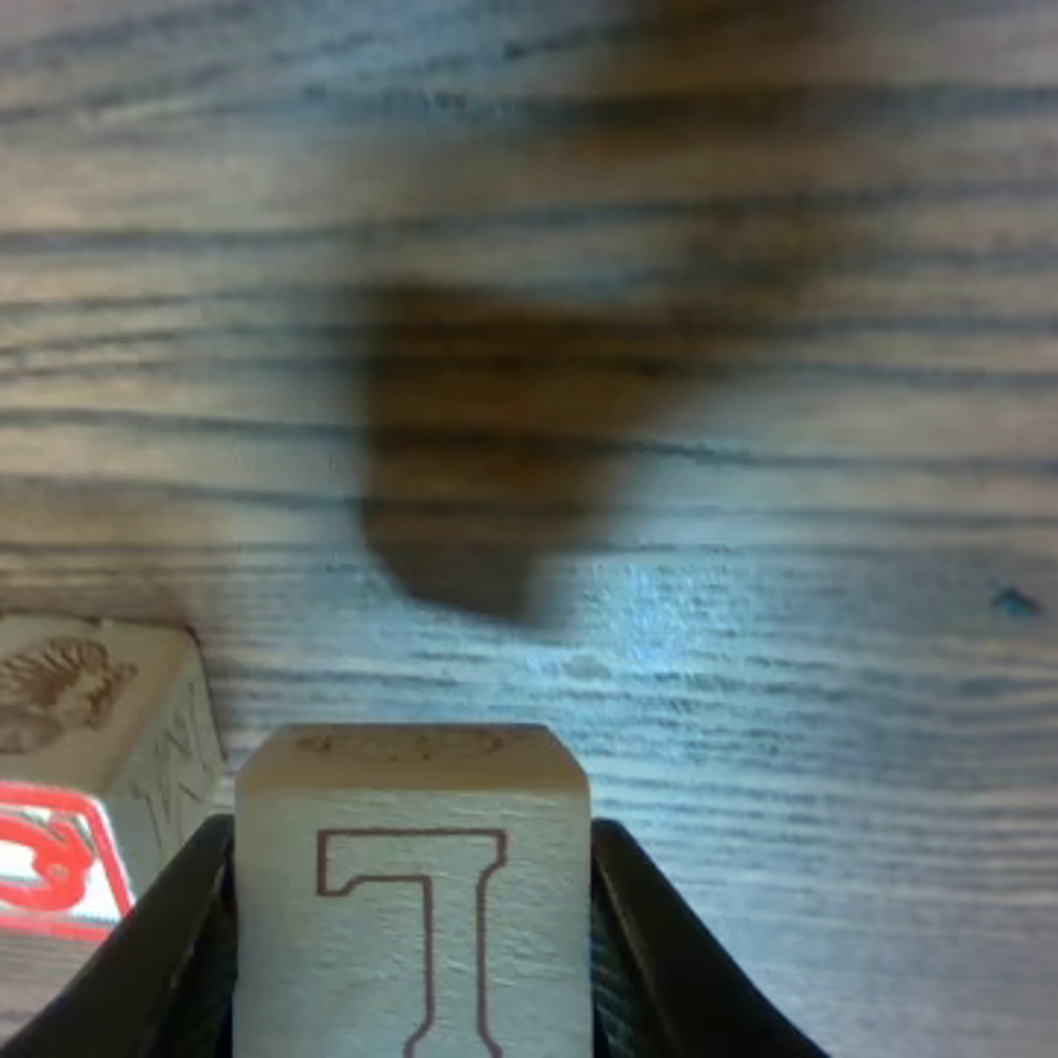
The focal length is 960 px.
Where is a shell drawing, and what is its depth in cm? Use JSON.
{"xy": [51, 689], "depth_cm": 12.2}
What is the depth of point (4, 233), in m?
0.104
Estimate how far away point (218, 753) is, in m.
0.143
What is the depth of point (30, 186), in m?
0.100
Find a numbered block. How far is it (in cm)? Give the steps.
Location: (409, 862)
Opposite edges: (239, 891), (586, 891)
Span in pixels = 586 − 239 = 347 px
Physical span ≈ 2.9 cm
Depth = focal length × physical span ÷ span in pixels = 960 × 2.9 ÷ 347 = 8.0 cm
